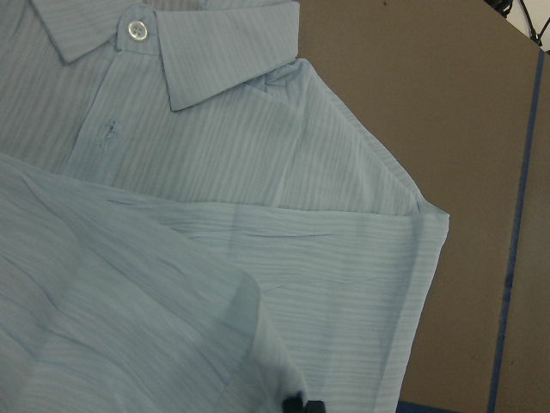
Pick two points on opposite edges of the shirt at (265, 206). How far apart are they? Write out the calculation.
Physical size ≈ 29.8 cm
Edge pixels: (29, 206), (432, 206)
Size in pixels = 432 - 29 = 403 px
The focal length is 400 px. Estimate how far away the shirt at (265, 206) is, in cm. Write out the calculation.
Depth = focal length · physical size / size in pixels = 400 · 29.8 / 403 = 29.6 cm
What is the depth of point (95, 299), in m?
0.224
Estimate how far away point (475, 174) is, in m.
0.385
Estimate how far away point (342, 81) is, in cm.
32.4
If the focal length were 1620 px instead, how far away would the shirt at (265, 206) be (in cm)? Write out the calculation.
Depth = focal length · physical size / size in pixels = 1620 · 29.8 / 403 = 119.8 cm
